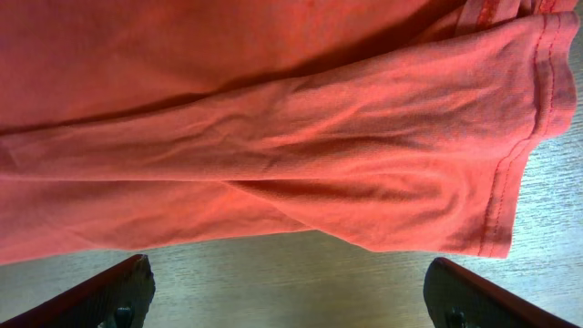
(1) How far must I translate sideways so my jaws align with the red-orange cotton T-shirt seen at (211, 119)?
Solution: 5.1 cm left
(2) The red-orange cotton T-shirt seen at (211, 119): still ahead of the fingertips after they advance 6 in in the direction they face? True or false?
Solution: false
